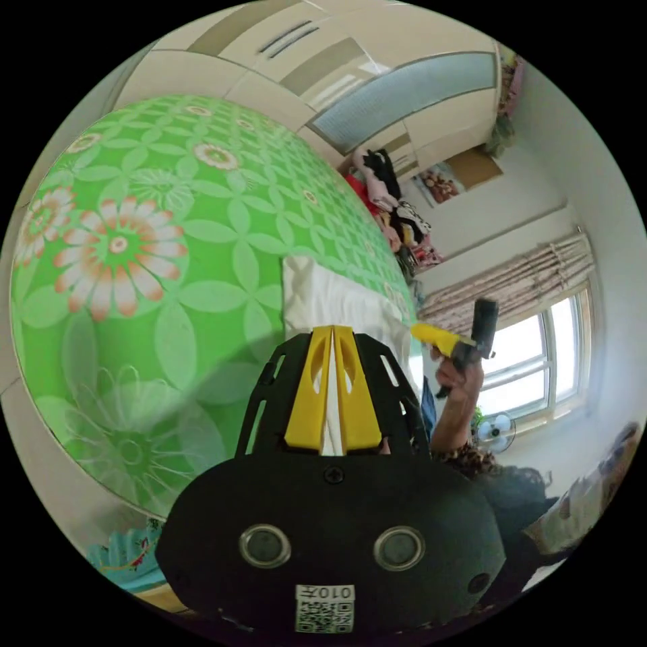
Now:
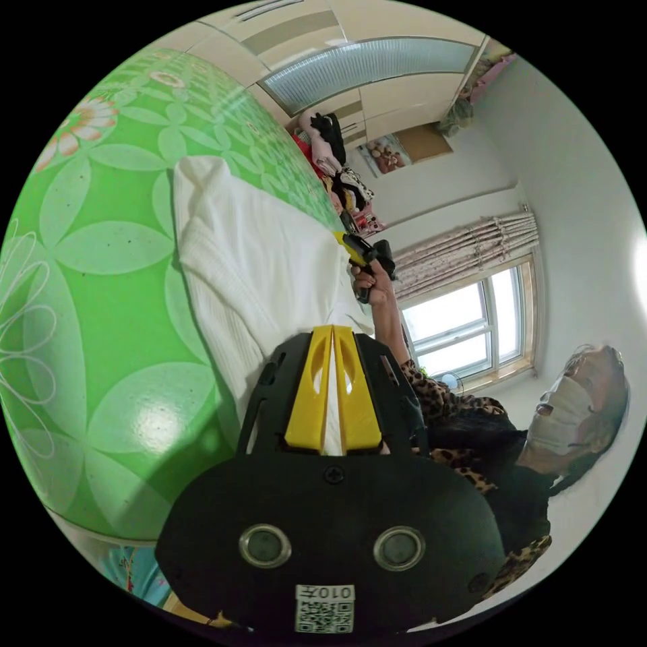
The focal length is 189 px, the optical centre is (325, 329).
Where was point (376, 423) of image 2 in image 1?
on the gripper
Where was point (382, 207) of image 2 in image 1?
[439, 238]
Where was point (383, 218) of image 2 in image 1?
[441, 250]
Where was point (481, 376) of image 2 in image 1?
[536, 417]
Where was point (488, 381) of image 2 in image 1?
[543, 422]
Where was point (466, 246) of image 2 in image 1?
[525, 277]
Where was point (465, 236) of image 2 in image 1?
[523, 266]
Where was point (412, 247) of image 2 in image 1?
[471, 279]
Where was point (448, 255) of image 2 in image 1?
[507, 288]
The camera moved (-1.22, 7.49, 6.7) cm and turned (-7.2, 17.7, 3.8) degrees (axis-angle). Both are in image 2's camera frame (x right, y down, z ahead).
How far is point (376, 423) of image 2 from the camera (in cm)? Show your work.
Match in image 1: it moves with the camera, so can't triangulate
Depth: about 6.6 cm
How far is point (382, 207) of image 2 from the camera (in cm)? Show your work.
Match in image 1: (439, 238)
Lens distortion: too large to triangulate
Depth: about 185.9 cm
